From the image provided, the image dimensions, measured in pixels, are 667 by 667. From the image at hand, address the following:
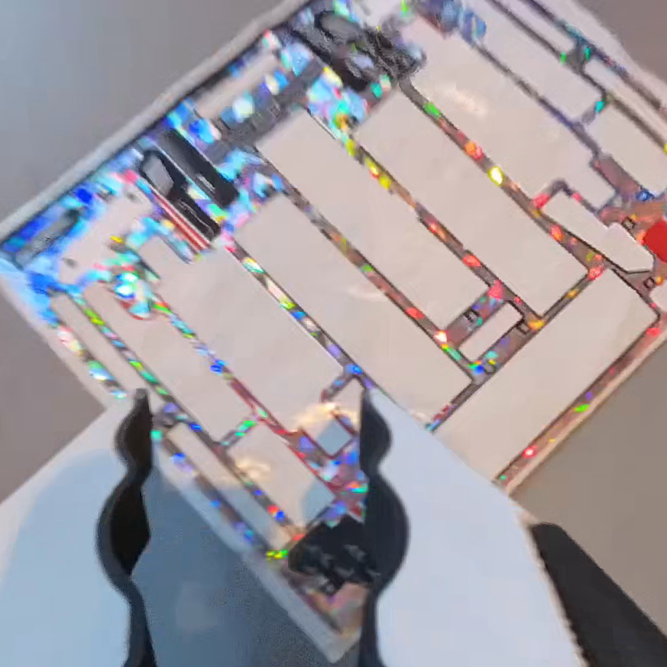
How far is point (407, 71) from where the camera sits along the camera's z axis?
0.743 feet

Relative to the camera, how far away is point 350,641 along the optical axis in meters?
0.16

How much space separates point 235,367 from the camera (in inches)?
7.15

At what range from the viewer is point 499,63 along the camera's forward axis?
0.760ft

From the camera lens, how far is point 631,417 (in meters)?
0.19
